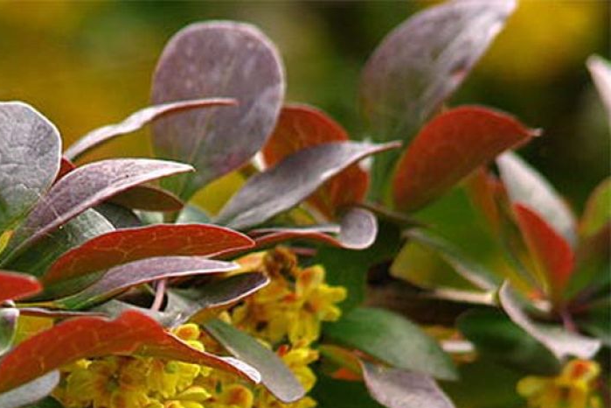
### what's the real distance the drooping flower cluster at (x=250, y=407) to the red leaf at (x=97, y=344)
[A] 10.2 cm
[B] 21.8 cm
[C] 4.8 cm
C

